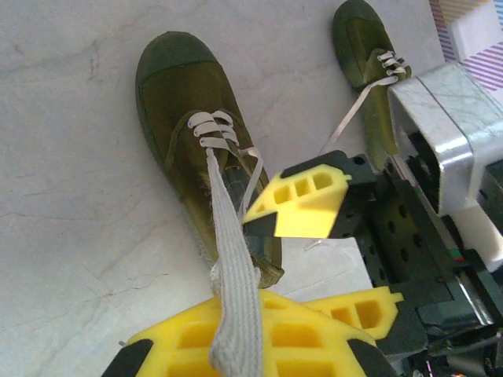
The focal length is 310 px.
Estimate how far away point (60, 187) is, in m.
0.262
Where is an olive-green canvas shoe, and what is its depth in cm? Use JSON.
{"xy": [189, 114], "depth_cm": 28.0}
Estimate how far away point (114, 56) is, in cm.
30.2
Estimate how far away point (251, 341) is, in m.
0.063
